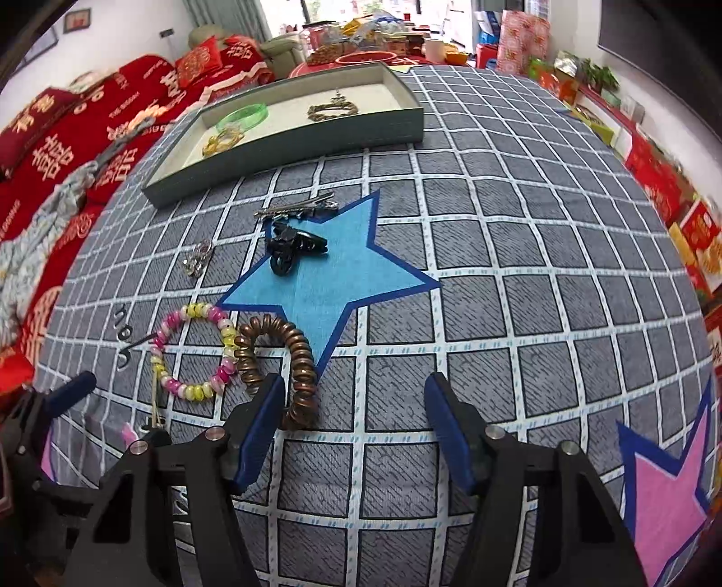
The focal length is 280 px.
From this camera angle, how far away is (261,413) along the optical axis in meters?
0.088

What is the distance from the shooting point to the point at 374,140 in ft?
0.688

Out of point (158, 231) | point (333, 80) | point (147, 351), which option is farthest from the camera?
point (333, 80)

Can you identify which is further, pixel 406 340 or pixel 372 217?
pixel 372 217

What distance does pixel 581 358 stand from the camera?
0.113 m

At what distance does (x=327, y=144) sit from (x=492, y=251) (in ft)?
0.532

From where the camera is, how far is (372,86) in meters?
0.297

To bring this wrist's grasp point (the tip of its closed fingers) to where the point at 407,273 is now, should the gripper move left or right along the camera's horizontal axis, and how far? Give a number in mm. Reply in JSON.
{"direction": "right", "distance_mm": 29}

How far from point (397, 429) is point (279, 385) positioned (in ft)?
0.184

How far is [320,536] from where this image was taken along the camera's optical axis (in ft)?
0.316

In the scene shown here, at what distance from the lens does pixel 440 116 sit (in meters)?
0.235

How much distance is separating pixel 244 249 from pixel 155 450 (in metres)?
0.147

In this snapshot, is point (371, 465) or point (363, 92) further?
point (363, 92)

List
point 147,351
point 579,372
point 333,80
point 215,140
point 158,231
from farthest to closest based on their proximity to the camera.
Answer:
1. point 333,80
2. point 215,140
3. point 158,231
4. point 147,351
5. point 579,372

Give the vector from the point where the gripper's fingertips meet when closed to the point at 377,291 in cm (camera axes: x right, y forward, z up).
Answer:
(1.2, 2.1, 4.6)

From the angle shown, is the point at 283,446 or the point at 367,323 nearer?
the point at 283,446

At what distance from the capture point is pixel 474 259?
0.150 m

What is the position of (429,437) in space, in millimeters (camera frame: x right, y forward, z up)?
(34, 112, -58)

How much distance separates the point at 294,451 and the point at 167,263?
18.2 centimetres

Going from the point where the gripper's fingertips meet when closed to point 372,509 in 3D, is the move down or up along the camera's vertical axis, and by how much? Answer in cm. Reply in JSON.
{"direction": "down", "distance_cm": 5.3}

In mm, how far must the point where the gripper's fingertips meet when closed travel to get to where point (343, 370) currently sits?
9

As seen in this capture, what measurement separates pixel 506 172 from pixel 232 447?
0.817ft

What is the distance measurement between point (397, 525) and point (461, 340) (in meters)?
0.095

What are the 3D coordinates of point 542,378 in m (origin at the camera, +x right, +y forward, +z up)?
(0.096, 0.114, -0.035)

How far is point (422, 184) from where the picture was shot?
0.605 feet

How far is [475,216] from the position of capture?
0.541 feet

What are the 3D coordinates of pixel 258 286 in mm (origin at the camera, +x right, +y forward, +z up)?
(-58, 165, 13)
